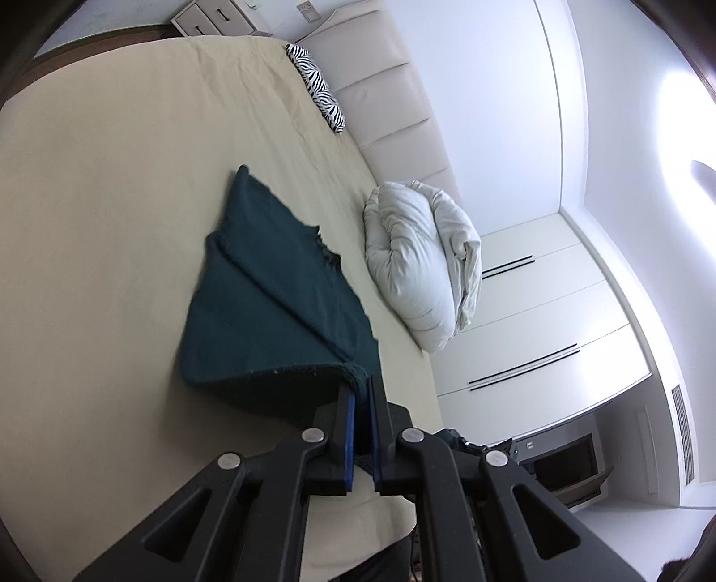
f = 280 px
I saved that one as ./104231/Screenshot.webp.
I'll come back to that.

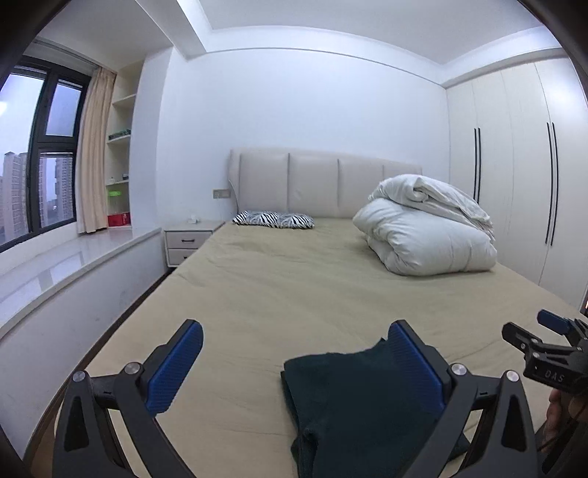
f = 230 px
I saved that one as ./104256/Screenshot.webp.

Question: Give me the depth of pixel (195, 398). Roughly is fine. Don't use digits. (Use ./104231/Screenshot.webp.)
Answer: Nineteen centimetres

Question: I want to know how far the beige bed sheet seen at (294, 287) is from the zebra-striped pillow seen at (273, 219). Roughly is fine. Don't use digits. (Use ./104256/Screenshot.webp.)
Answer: One hundred two centimetres

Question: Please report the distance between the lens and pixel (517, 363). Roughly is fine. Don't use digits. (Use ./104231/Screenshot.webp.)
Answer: One hundred eighty-six centimetres

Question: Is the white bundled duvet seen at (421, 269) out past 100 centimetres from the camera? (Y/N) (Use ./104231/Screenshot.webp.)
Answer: N

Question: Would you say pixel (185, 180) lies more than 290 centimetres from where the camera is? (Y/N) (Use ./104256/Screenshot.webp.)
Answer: N

